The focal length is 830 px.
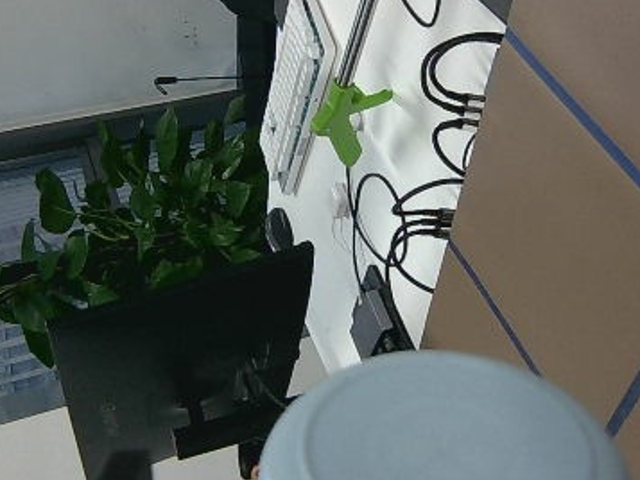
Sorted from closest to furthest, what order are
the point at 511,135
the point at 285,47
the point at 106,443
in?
the point at 511,135 → the point at 106,443 → the point at 285,47

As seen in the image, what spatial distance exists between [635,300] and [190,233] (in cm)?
250.6

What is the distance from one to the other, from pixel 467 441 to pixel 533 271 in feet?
1.881

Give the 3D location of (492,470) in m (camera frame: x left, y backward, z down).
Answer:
(-0.024, -0.118, 0.032)

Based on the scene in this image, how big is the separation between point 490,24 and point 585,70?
0.238 m

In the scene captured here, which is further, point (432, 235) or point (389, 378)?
point (432, 235)

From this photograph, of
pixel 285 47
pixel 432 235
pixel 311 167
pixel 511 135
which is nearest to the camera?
pixel 511 135

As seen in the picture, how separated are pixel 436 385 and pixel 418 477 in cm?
1.6

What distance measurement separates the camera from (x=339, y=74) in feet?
3.007

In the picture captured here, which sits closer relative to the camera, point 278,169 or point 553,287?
point 553,287

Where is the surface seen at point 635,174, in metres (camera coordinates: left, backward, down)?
(-0.202, -0.529, -0.042)

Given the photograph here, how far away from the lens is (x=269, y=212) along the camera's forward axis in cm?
169.1

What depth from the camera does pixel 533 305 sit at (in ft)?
2.259

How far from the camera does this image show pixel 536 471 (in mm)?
118

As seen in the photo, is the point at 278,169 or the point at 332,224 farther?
the point at 278,169

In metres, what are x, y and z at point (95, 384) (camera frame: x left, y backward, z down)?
(0.272, -1.037, 0.174)

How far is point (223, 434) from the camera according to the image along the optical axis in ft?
3.792

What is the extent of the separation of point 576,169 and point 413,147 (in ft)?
1.394

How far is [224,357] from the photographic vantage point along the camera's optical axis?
3.631 feet

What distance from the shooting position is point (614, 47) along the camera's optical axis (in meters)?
0.514

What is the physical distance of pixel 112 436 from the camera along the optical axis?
1157mm

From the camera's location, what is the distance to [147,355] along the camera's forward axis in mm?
1031

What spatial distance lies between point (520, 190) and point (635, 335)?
147mm
